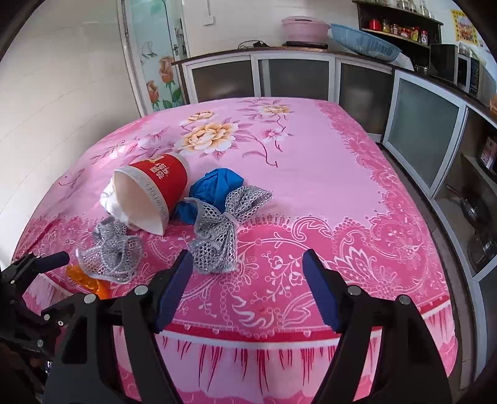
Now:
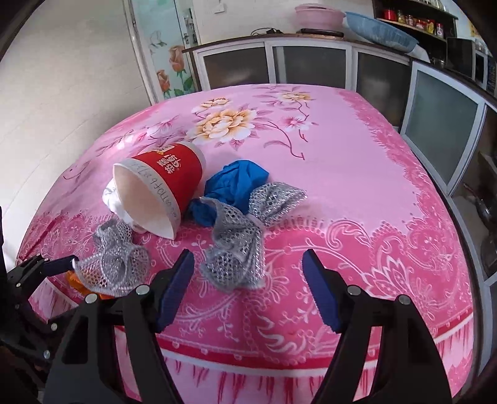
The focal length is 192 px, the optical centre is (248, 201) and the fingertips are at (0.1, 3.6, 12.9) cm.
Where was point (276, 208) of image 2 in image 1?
[247, 206]
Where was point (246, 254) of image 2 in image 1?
[222, 243]
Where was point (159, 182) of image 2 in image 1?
[151, 186]
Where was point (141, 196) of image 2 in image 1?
[137, 198]
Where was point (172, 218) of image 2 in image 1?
[162, 216]
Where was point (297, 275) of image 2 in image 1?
[266, 262]
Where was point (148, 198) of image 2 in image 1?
[143, 200]
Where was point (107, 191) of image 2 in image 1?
[105, 195]
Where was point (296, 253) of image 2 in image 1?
[265, 244]
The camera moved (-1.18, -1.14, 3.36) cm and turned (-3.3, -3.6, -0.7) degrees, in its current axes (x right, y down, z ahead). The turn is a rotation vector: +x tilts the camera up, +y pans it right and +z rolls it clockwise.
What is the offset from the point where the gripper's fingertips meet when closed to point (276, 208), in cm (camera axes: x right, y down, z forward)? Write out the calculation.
In image 1: (247, 206)
Lens distortion: small
Without the rotation = (247, 206) rotated by (3.3, 3.6, 0.7) degrees = (259, 195)
Disparity in x = 259 − 276 = -17 px
Pixels from centre = 259 − 248 = 11 px
Depth = (focal length × move right − pixels from centre × move ahead) ÷ disparity = (192 × (-1.18) − 11 × 3.36) ÷ (-17) = (-226.56 − 36.96) ÷ (-17) = -263.52 ÷ (-17) = 15.5 cm
Right of the camera = (x − centre x) × depth ÷ focal length = (276 − 248) × 15.5 ÷ 192 = 2.3 cm
Down from the camera = (y − centre y) × depth ÷ focal length = (208 − 201) × 15.5 ÷ 192 = 0.6 cm
Offset = (right, down, depth) − fingertips = (2.3, 0.6, 15.5) − (0.1, 3.6, 12.9) = (2.2, -3.0, 2.6) cm
Is that point where the fingertips would close? no
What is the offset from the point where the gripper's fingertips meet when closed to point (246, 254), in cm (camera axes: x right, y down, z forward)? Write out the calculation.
In image 1: (222, 243)
Lens distortion: small
Without the rotation = (222, 243) rotated by (3.3, 3.6, 0.7) degrees = (234, 231)
Disparity in y = 231 − 254 = -23 px
Pixels from centre = 231 − 201 = 30 px
Depth = (focal length × move down − pixels from centre × move ahead) ÷ disparity = (192 × (-1.14) − 30 × 3.36) ÷ (-23) = (-218.88 − 100.8) ÷ (-23) = -319.68 ÷ (-23) = 13.9 cm
Right of the camera = (x − centre x) × depth ÷ focal length = (246 − 248) × 13.9 ÷ 192 = -0.1 cm
Down from the camera = (y − centre y) × depth ÷ focal length = (254 − 201) × 13.9 ÷ 192 = 3.8 cm
Offset = (right, down, depth) − fingertips = (-0.1, 3.8, 13.9) − (0.1, 3.6, 12.9) = (-0.2, 0.2, 1.0) cm
Is that point where the fingertips would close? maybe
